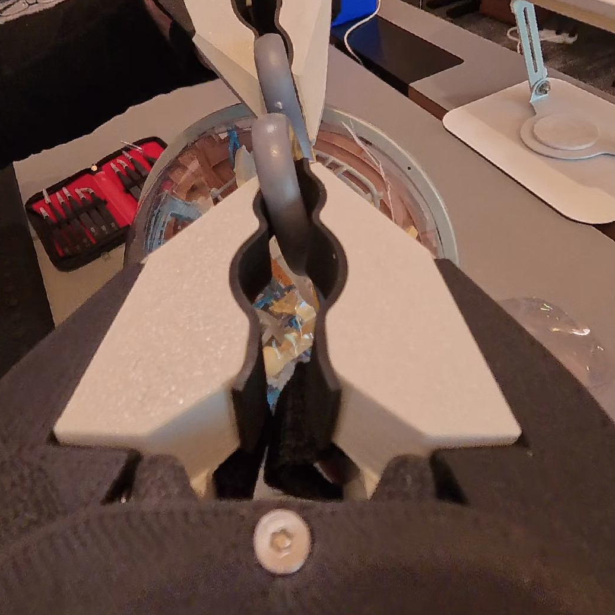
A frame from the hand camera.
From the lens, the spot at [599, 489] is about 65 mm away.
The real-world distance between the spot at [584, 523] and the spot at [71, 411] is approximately 66 mm.
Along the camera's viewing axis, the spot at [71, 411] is 69 mm out.
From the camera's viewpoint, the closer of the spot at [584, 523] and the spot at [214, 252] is the spot at [584, 523].
